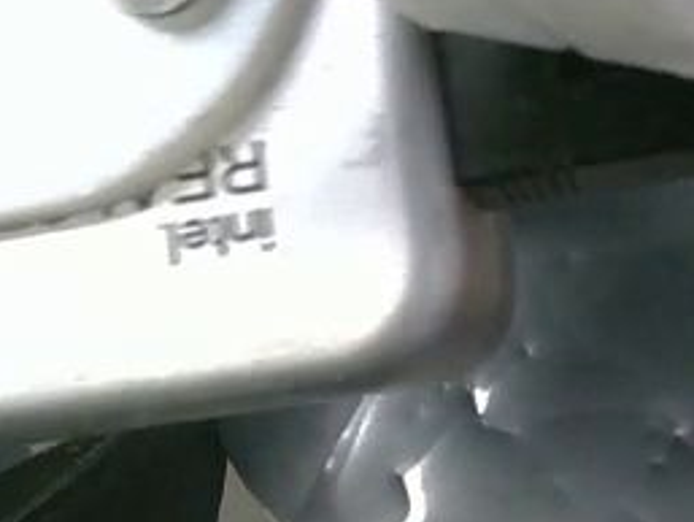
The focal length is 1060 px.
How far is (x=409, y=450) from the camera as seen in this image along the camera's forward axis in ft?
0.461

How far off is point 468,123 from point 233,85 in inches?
0.46

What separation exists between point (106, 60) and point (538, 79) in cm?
2.0

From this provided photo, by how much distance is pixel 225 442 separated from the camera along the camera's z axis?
145 mm

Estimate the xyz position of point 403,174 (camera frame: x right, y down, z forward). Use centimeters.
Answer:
(0.3, -0.4, 5.2)

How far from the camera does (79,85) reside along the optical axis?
0.172 feet

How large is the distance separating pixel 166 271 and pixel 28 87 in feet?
0.035

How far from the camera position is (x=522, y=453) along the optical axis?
0.138 m

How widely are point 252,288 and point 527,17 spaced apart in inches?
0.77

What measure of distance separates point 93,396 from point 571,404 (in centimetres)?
8.8

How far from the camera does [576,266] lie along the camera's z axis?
0.132m

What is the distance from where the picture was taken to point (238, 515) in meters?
0.268

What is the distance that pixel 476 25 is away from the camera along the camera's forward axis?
0.150 ft

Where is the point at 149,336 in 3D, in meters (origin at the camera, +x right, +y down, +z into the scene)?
(-0.010, 0.004, 0.056)

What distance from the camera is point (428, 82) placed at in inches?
2.06

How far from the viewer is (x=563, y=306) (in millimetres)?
133

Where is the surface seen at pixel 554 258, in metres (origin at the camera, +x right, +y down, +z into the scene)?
(0.027, 0.000, 0.133)
